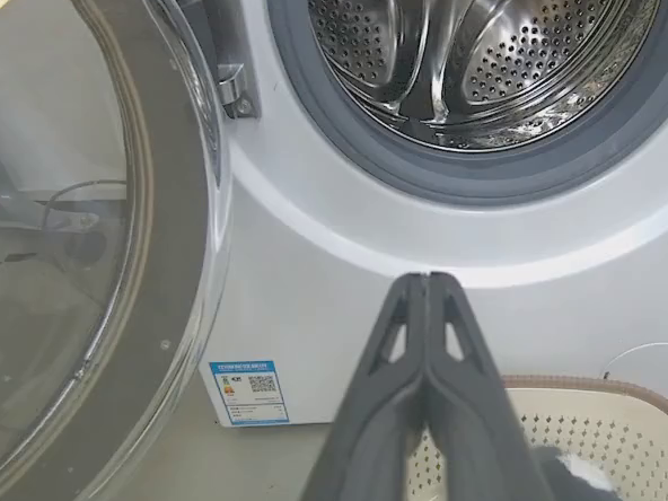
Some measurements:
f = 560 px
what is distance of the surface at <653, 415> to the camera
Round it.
48 cm
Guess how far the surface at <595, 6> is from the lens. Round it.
65 cm
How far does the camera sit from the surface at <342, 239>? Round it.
51 cm
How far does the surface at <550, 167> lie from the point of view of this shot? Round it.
46 cm
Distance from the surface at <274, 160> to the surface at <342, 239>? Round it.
9 cm
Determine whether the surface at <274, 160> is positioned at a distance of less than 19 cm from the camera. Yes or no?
no
